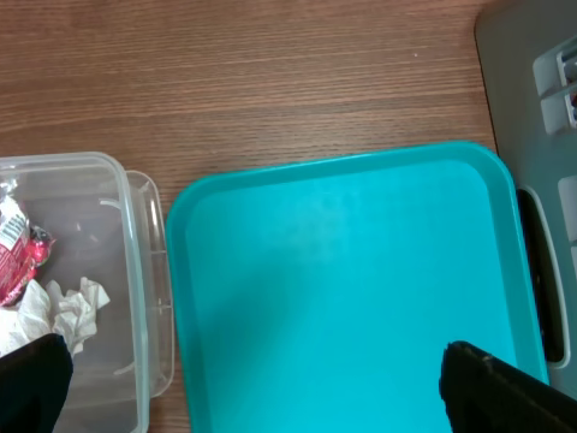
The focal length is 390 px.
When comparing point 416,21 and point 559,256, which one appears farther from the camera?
point 416,21

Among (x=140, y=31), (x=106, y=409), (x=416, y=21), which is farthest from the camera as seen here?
(x=416, y=21)

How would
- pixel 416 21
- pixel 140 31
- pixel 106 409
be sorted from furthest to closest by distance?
pixel 416 21 > pixel 140 31 > pixel 106 409

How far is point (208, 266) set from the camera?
0.33 m

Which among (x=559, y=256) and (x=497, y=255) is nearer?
(x=559, y=256)

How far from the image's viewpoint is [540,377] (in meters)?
0.35

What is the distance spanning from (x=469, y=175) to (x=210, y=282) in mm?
250

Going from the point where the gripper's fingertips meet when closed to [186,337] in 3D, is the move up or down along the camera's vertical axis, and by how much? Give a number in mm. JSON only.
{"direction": "down", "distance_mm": 68}

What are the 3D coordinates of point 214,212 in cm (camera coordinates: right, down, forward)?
(-6.5, -0.4, 33.6)

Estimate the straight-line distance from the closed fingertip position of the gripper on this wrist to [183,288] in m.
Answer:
0.25

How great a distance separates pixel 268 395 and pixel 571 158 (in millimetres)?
301

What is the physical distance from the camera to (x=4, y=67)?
32.5 cm

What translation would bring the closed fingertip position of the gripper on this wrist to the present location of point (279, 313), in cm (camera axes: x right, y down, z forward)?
(0.0, 5.0, 24.4)

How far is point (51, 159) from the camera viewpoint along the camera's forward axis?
224 millimetres

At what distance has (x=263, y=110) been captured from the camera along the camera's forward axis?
1.147ft

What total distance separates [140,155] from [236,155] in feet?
0.28

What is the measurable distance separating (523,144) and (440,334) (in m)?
0.18

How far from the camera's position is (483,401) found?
8.2cm

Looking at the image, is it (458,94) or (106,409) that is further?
(458,94)

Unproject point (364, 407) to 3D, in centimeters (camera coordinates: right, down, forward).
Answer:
(6.5, 16.5, 34.2)

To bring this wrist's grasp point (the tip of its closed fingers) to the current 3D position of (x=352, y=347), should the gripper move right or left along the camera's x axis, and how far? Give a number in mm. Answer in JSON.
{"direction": "right", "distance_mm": 64}

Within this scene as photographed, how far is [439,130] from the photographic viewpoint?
0.37 metres

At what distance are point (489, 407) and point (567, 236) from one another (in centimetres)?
29.5

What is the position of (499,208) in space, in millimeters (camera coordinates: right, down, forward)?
(186, -7, 361)

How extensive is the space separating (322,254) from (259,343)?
0.09 metres

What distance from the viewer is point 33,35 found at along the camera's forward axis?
0.33 m

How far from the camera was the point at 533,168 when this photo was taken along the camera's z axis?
1.117ft
